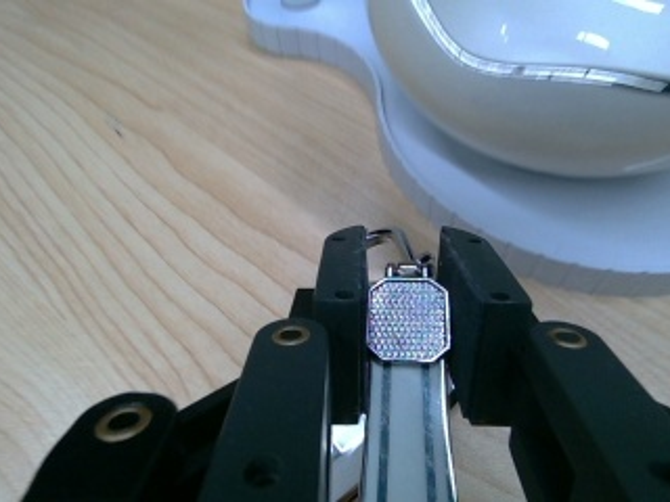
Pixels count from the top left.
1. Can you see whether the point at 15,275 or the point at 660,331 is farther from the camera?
The point at 15,275.
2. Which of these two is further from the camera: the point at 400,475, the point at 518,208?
The point at 518,208.
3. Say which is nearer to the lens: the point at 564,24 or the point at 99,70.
The point at 564,24.
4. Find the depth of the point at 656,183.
146 millimetres.
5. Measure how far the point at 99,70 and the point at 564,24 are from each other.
223 millimetres.
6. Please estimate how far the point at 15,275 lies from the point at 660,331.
222 millimetres.
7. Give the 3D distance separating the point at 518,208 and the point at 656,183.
48 millimetres.
